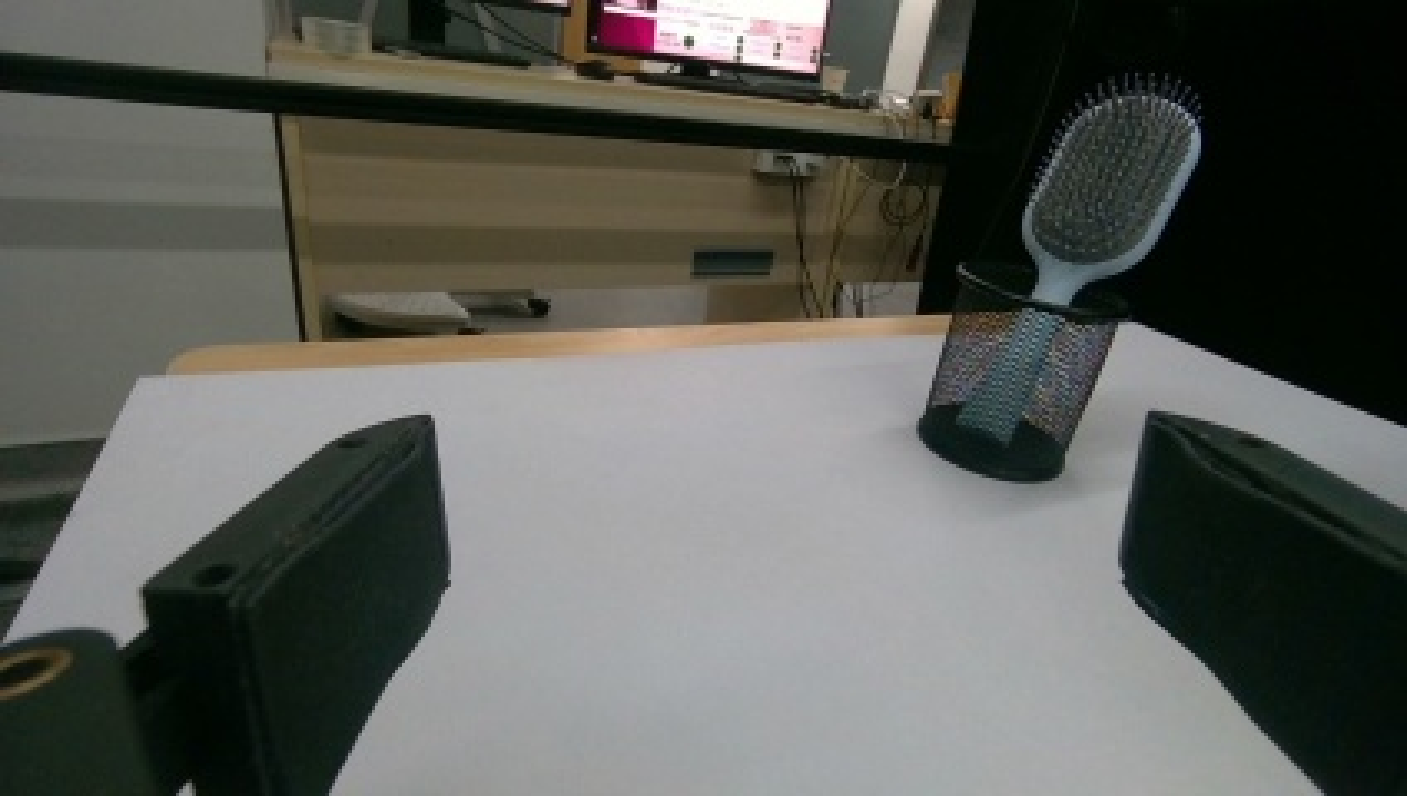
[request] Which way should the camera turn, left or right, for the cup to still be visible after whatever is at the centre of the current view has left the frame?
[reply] Right
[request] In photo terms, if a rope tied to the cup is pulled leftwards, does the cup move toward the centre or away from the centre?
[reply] Toward the centre
